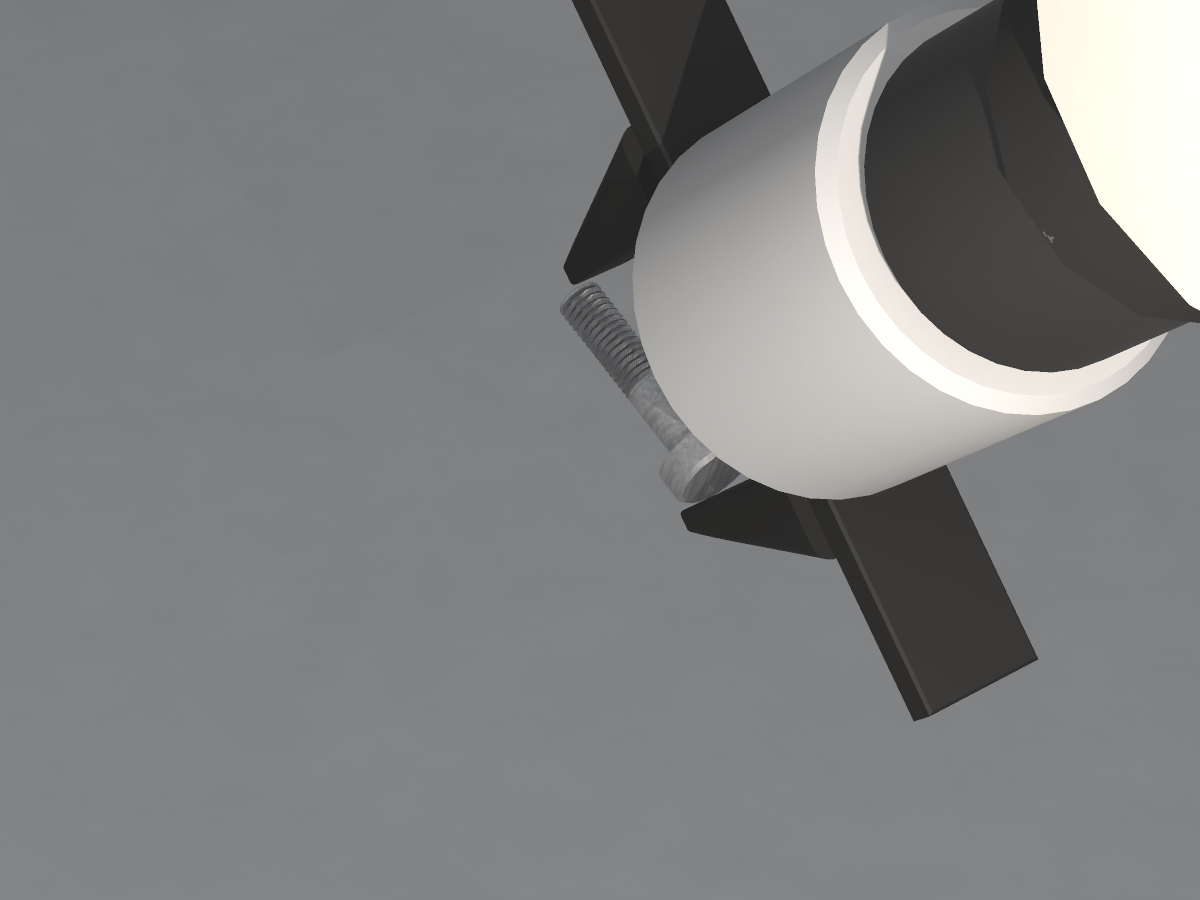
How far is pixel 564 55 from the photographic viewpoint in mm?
3372

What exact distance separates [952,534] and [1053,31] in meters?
0.168

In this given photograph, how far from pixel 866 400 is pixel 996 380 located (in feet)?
0.068

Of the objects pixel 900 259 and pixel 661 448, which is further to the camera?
pixel 661 448

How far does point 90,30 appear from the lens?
339.0 centimetres

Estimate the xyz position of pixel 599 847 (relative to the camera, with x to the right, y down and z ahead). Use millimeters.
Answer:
(0, 234, 2620)

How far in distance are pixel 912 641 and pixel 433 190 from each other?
2550 mm

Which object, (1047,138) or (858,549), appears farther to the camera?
(858,549)

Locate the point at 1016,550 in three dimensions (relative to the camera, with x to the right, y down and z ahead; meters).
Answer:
(0.269, 0.065, 2.868)

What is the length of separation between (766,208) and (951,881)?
2003 mm

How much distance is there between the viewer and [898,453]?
64.3 centimetres

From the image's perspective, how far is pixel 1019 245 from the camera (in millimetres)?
584

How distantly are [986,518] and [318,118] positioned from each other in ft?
2.205

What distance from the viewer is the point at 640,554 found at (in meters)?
2.857

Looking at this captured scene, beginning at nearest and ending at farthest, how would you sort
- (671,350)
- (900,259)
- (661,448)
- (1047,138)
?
1. (1047,138)
2. (900,259)
3. (671,350)
4. (661,448)

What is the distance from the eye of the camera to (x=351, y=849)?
8.579ft

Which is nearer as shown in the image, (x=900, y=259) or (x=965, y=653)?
(x=900, y=259)

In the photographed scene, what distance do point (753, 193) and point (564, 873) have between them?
78.34 inches

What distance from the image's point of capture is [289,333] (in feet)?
10.031

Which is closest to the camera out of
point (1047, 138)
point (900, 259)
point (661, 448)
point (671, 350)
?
point (1047, 138)

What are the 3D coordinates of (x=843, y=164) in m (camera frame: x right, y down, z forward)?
(0.034, -0.039, 0.614)

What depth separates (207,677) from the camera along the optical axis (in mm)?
2745

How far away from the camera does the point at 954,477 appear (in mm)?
2933
